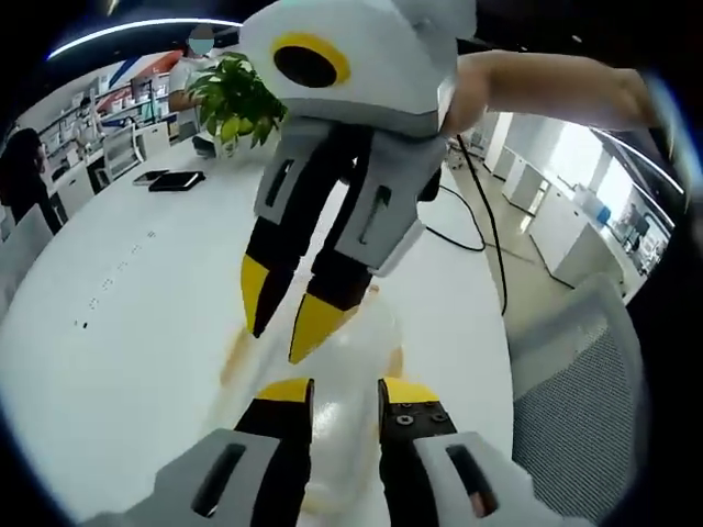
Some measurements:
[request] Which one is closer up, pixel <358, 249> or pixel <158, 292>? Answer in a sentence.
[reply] Pixel <358, 249> is nearer the lens.
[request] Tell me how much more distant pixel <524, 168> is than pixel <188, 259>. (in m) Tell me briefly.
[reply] About 2.076 m.
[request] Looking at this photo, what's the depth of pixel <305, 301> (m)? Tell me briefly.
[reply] About 0.107 m.
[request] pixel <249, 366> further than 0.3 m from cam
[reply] nope
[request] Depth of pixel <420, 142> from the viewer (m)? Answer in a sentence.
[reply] It's about 0.082 m away.
